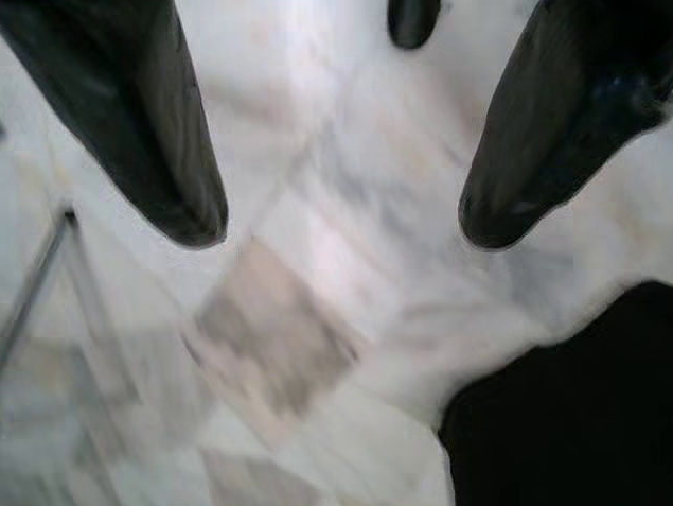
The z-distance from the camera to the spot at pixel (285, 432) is 85.1cm.
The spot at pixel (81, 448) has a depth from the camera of 92.8cm.
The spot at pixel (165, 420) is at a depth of 87.3cm.
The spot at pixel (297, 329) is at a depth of 76.4cm.
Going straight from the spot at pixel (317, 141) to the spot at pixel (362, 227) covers 15.2cm.
